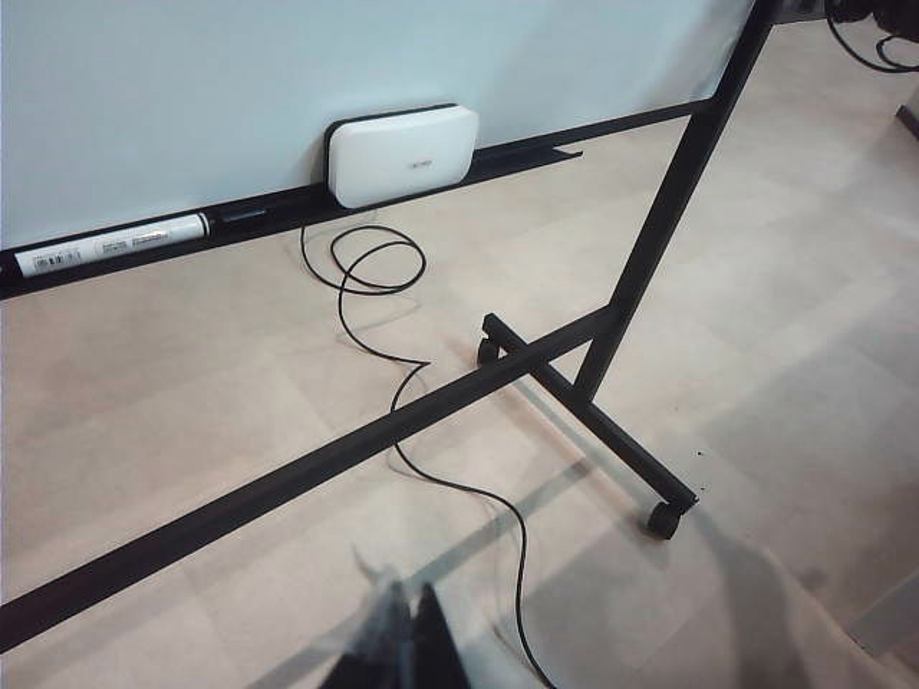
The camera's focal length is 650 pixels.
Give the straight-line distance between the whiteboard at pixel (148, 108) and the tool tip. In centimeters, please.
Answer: 37.1 centimeters
